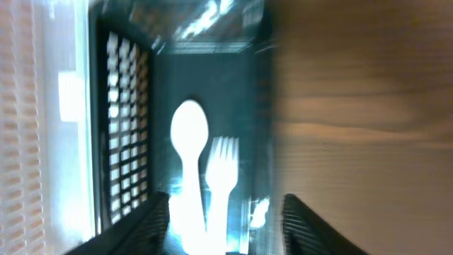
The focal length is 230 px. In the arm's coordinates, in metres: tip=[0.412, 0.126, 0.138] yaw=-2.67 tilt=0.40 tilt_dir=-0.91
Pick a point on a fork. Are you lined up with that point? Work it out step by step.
Fork: pixel (222, 168)
Where the gripper would land: (235, 156)
Gap right in the picture ≈ -0.014 m
Gap up in the picture ≈ -0.013 m
Picture right, in the arm's axes = (cos(yaw), sin(yaw)) = (cos(-2.67), sin(-2.67)) = (-0.891, -0.454)
Picture up, in the arm's axes = (-sin(yaw), cos(yaw)) = (0.454, -0.891)
Move = gap right · picture right + gap up · picture up = -0.014 · (-0.891, -0.454) + (-0.013) · (0.454, -0.891) = (0.007, 0.018) m
Goal = tip + move = (0.412, 0.126) + (0.007, 0.018) = (0.419, 0.144) m
Distance to move = √(0.007² + 0.018²) = 0.019 m
Lined up (within 0.02 m)? 0.019 < 0.02, so yes
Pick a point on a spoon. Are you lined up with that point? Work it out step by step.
Spoon: pixel (189, 131)
Where the gripper would land: (235, 156)
Gap right in the picture ≈ -0.045 m
Gap up in the picture ≈ 0.025 m
Picture right, in the arm's axes = (cos(yaw), sin(yaw)) = (cos(-2.67), sin(-2.67)) = (-0.891, -0.454)
Picture up, in the arm's axes = (-sin(yaw), cos(yaw)) = (0.454, -0.891)
Move = gap right · picture right + gap up · picture up = -0.045 · (-0.891, -0.454) + 0.025 · (0.454, -0.891) = (0.051, -0.002) m
Goal = tip + move = (0.412, 0.126) + (0.051, -0.002) = (0.463, 0.124) m
Distance to move = √(0.051² + (-0.002)²) = 0.051 m
Lined up (within 0.02 m)? 0.051 ≥ 0.02, so no
